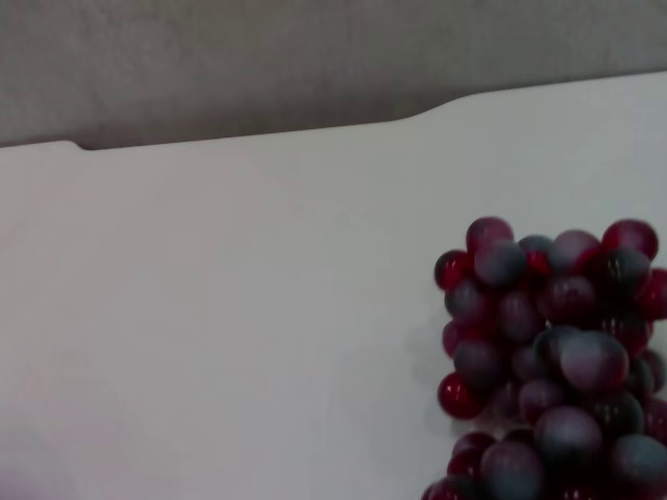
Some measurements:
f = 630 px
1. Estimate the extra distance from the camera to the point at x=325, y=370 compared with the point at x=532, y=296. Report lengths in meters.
Around 0.074 metres deeper.
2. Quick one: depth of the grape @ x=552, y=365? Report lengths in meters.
It's about 0.207 metres away.
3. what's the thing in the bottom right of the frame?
a bunch of red-purple grapes
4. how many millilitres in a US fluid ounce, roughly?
One US fluid ounce is about 29.6 millilitres.
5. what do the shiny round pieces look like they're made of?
They look like glossy, slightly translucent plastic, though I can't be certain from the photo.
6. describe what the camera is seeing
A bunch of dark red and purple grapes sits at the lower right of a plain white surface, with a grey area behind its edge.
